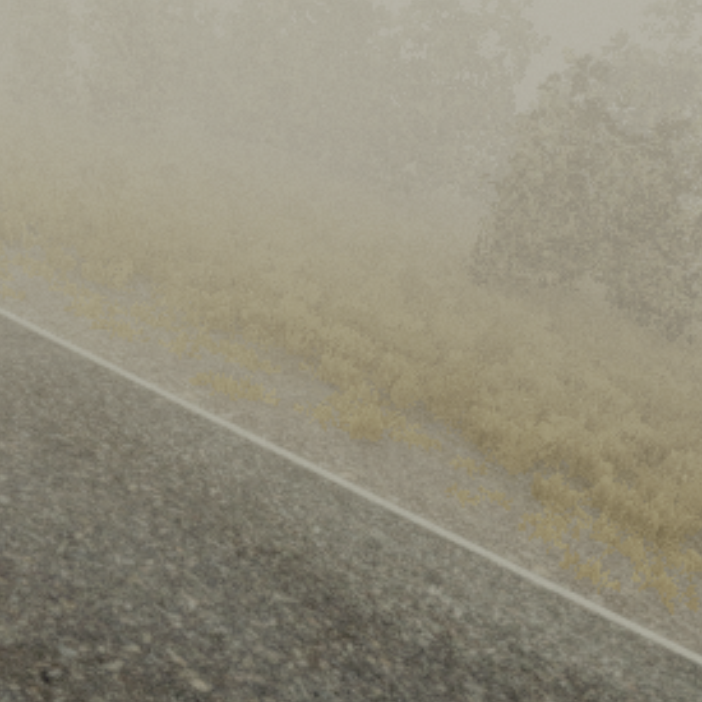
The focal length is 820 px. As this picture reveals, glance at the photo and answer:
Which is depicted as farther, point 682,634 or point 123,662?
point 682,634

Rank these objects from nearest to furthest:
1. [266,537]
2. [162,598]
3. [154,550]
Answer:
[162,598], [154,550], [266,537]

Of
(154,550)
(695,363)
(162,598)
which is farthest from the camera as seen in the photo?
(695,363)

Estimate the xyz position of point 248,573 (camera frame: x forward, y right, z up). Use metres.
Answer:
(5.63, -0.73, -1.57)

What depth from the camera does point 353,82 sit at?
2658 cm

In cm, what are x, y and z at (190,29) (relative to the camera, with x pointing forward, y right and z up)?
(2574, -511, 996)

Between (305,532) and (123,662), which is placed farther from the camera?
(305,532)

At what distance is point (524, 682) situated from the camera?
17.9 ft

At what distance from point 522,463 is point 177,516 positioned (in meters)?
4.44

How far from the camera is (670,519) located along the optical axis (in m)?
8.65

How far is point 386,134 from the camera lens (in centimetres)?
2572

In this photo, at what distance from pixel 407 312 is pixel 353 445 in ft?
16.5

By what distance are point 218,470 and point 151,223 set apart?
8.81 metres

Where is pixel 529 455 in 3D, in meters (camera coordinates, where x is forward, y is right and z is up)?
(9.00, 1.90, -1.16)

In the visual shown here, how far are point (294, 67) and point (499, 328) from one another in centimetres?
1432

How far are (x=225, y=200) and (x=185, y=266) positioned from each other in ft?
17.7

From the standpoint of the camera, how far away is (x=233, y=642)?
4.90 m

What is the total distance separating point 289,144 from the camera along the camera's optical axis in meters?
27.3

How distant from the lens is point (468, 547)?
7098mm

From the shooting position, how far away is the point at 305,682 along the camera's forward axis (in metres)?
4.76

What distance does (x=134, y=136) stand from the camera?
2350cm

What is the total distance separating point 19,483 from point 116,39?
63.9 feet

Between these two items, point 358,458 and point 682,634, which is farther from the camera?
point 358,458
